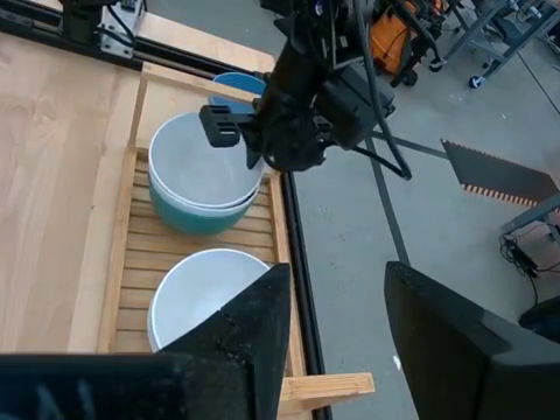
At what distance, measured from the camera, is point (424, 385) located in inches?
3.07

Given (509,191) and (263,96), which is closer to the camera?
(263,96)

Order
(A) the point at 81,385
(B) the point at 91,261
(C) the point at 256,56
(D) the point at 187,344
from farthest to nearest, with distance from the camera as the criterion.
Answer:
(C) the point at 256,56
(B) the point at 91,261
(D) the point at 187,344
(A) the point at 81,385

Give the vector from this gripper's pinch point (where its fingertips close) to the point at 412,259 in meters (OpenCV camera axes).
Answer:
(0.704, 0.249, 1.893)

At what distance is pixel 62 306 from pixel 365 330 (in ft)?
4.622

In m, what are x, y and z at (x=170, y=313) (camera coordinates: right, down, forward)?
(-0.125, 0.119, 0.440)

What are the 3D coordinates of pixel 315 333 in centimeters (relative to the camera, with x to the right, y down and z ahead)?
(5.3, 18.0, 54.6)

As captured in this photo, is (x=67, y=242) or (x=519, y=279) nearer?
(x=67, y=242)

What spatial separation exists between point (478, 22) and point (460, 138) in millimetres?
1131

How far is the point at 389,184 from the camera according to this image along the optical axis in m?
2.268

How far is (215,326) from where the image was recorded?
0.067 metres

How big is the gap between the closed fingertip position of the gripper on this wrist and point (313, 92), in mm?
342

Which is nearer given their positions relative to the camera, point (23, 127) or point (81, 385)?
point (81, 385)

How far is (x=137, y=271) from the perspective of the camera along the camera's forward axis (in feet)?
1.636

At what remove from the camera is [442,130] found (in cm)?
293.4

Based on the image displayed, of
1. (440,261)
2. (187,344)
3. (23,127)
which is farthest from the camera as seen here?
(440,261)

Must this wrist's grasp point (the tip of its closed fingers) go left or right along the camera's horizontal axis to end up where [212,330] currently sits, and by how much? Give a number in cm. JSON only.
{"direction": "left", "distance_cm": 2.8}

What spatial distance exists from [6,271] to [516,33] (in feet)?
16.111

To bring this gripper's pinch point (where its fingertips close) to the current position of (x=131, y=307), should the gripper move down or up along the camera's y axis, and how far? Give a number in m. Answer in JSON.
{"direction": "down", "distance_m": 0.101}

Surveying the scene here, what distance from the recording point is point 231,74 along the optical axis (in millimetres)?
690

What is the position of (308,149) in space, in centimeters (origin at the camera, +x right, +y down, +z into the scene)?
(3.4, -7.0, 43.5)

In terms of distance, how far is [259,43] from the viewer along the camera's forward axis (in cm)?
251.5

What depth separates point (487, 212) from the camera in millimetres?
2584

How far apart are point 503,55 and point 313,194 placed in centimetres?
294.2

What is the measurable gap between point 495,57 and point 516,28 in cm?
80.5

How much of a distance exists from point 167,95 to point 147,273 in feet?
1.158

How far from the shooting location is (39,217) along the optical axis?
492 millimetres
